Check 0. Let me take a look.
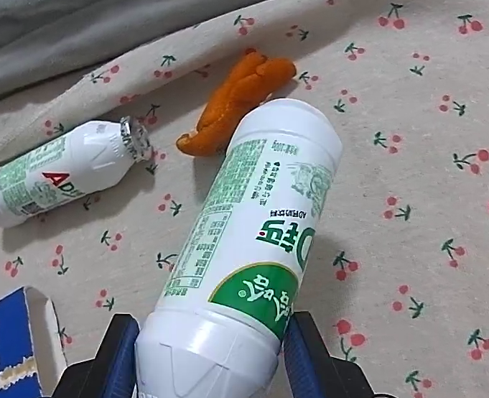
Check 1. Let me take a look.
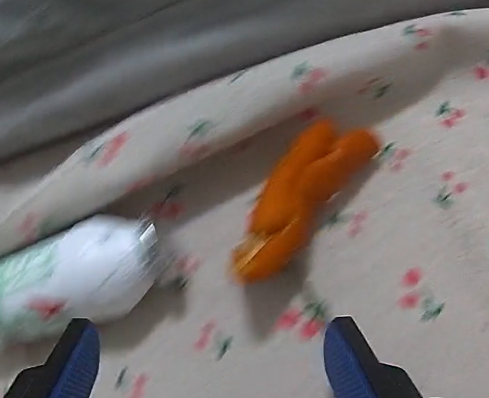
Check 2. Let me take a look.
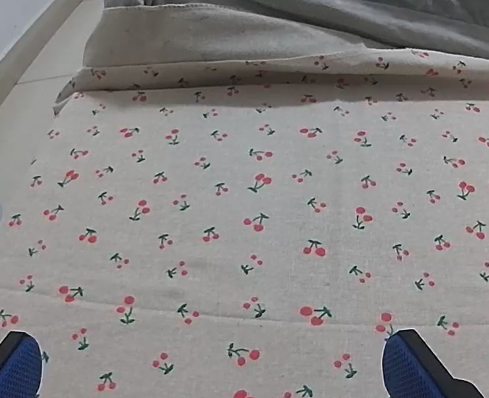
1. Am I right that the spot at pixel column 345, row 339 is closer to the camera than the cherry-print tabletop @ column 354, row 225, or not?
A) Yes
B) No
A
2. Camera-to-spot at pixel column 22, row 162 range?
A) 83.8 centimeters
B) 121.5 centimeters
A
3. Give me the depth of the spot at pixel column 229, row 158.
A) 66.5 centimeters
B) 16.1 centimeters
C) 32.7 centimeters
C
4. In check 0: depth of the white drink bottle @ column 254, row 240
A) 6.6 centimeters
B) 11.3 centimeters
B
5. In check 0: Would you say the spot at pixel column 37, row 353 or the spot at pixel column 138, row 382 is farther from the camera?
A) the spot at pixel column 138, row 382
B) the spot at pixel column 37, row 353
B
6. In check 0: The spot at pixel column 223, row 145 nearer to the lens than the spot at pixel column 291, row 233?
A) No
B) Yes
A
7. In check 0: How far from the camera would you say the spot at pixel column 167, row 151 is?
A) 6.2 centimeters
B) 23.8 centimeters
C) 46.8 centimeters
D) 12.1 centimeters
B
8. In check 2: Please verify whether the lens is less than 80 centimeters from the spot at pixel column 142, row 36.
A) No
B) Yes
B
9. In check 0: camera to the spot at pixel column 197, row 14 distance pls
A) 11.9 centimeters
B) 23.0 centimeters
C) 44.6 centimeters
B
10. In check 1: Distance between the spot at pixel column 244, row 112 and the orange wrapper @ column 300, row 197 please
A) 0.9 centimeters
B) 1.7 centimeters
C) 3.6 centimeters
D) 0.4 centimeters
C
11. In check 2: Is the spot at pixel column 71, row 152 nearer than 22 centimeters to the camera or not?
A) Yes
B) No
B
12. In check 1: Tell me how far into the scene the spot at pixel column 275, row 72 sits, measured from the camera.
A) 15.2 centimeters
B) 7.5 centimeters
A
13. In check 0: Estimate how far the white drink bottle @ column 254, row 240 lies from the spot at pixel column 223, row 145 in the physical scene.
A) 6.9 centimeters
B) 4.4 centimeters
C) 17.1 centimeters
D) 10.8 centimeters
D
